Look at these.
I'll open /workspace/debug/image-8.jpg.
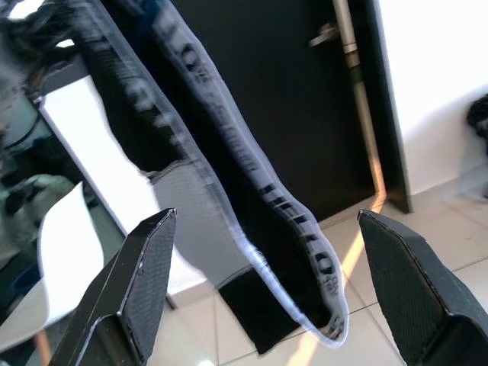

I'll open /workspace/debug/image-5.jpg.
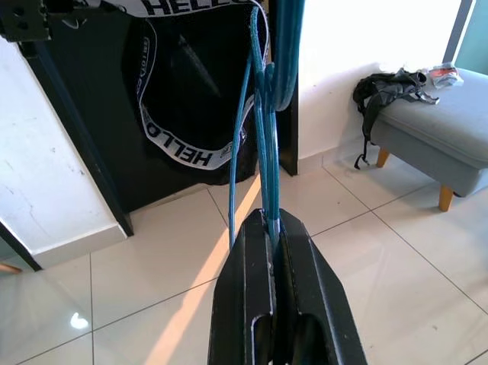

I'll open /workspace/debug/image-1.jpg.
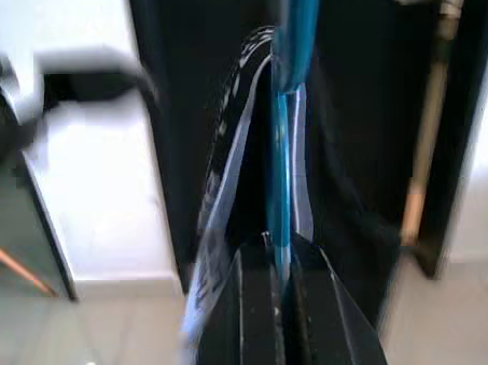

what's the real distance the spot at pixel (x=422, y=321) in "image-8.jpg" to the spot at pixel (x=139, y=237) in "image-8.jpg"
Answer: 75 millimetres
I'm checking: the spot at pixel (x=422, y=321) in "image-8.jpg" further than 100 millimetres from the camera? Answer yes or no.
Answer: No
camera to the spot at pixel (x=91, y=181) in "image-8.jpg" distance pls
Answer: 1071 millimetres
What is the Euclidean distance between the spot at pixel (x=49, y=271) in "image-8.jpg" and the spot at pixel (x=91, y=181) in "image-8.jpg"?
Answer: 309 millimetres
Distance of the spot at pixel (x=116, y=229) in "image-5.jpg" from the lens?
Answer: 1174 millimetres
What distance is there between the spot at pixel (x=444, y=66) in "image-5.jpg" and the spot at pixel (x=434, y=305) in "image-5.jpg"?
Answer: 941 millimetres
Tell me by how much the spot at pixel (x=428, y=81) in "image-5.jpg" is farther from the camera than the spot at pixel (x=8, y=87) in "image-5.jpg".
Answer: 331 millimetres
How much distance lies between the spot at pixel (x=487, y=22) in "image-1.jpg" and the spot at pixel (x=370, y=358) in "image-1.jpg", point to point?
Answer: 1085 millimetres
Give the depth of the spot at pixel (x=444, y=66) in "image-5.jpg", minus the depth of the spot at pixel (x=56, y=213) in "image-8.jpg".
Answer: 269 millimetres
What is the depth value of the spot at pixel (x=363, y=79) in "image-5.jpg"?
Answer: 1197 millimetres
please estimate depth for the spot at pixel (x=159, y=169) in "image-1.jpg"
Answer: 1087 millimetres
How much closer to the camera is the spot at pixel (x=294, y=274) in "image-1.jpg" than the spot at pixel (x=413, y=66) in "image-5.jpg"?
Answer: 1180 millimetres
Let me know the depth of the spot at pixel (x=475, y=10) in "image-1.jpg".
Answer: 983 millimetres
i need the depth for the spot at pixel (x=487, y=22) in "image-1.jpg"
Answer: 951 millimetres
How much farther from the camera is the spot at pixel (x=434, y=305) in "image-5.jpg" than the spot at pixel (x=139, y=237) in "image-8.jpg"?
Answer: 786 millimetres
